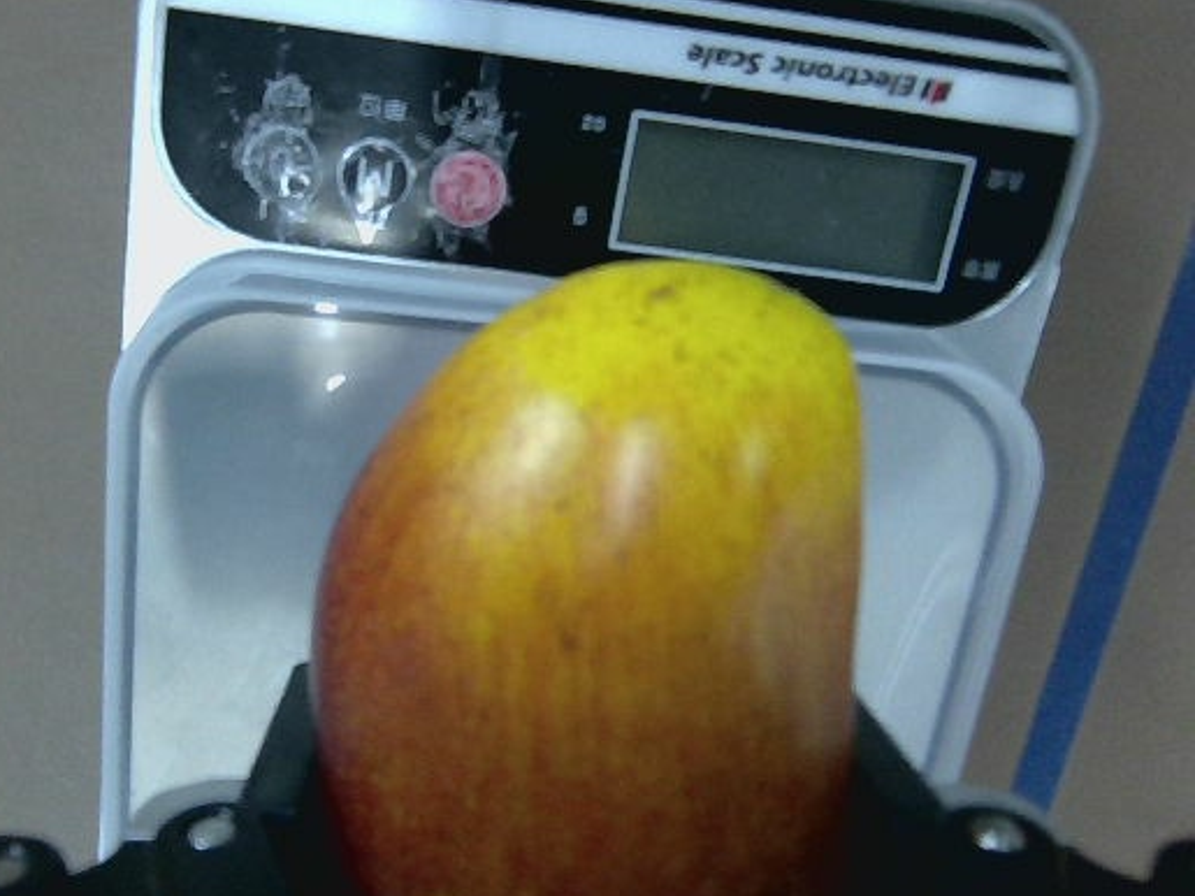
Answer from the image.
How long does the gray screen measure from end to end? In cm, please. 5.6
Can you see whether the mango or the round buttons is farther from the camera? round buttons
need width of the gray screen
In cm, please. 2.1
